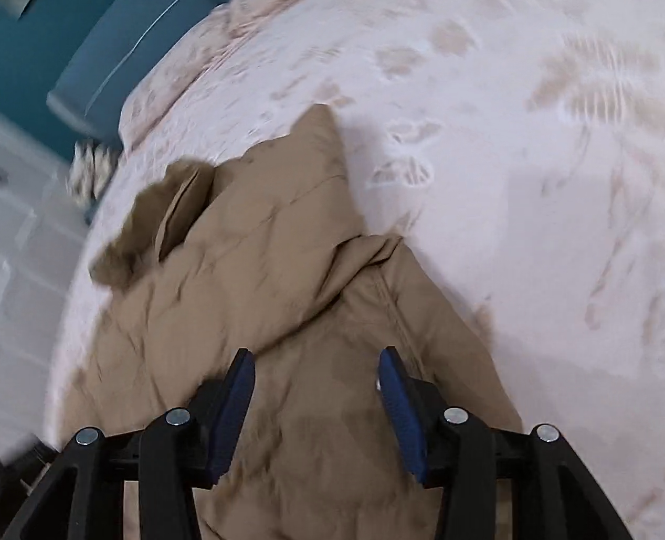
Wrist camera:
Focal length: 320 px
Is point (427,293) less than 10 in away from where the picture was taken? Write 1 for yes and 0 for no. 1
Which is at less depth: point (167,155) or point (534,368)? point (534,368)
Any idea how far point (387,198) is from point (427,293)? roughly 3.3 in
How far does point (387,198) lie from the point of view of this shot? roughly 7.9 in
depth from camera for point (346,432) roughly 4.9 in
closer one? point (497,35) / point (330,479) point (330,479)
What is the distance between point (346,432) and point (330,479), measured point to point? roughly 0.9 in
